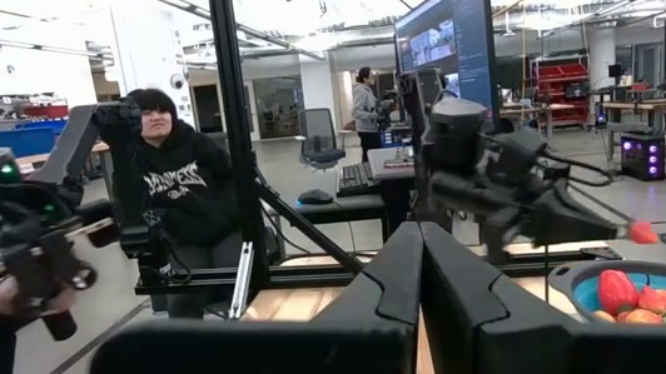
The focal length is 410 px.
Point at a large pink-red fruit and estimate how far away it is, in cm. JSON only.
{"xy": [619, 294], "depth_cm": 51.1}
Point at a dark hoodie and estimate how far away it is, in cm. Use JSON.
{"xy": [184, 168], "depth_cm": 143.5}
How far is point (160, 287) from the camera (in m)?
0.88
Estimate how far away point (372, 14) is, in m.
4.94
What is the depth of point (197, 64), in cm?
460.4
